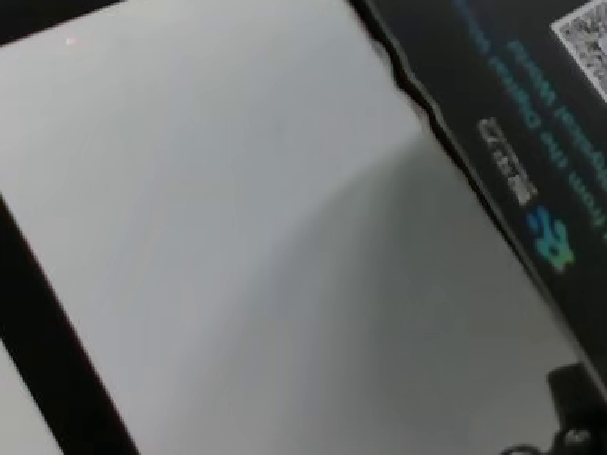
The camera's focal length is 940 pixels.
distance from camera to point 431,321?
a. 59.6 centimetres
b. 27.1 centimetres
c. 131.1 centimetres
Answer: b
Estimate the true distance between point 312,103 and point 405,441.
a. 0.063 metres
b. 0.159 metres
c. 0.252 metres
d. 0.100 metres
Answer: d
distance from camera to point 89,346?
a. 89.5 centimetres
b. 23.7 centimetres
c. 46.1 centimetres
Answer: b
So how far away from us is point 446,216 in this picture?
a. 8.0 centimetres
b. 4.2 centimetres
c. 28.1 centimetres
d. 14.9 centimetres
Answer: c
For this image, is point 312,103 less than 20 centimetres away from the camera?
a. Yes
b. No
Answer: b
